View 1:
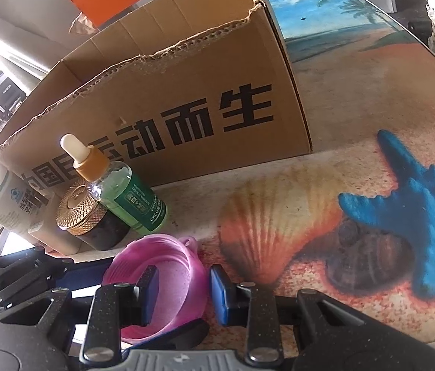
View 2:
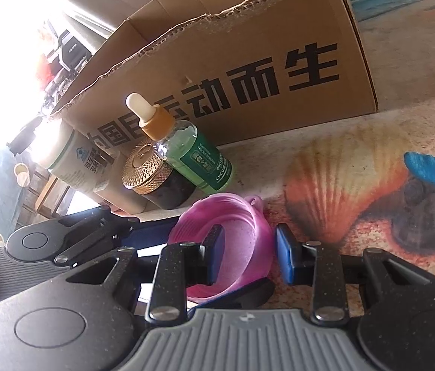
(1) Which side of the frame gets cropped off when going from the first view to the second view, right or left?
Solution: right
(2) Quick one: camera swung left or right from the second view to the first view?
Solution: right
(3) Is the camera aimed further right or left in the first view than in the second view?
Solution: right
